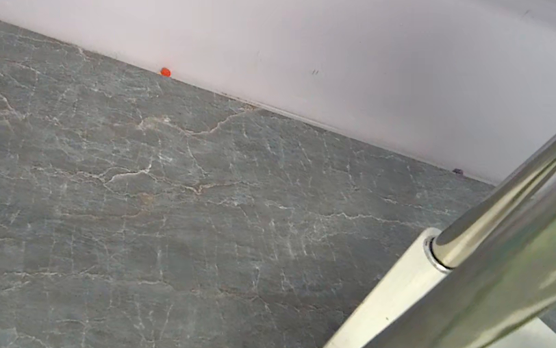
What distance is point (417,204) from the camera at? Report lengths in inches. 19.4
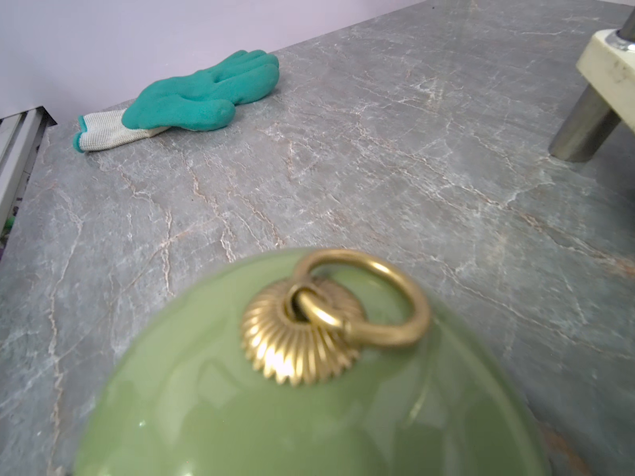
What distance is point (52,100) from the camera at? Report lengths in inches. 13.2
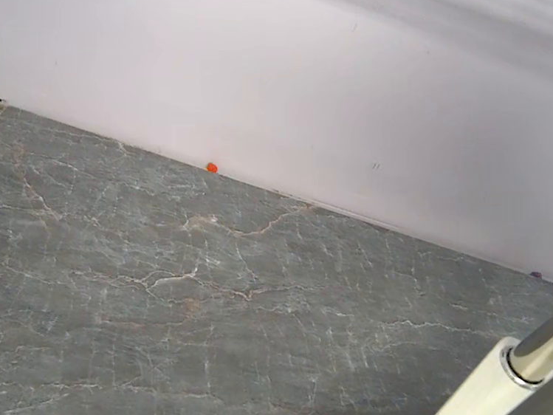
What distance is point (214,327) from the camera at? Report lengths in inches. 14.1
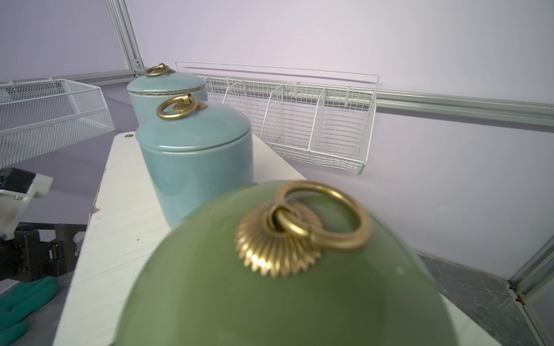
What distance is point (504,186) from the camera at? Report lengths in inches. 16.5
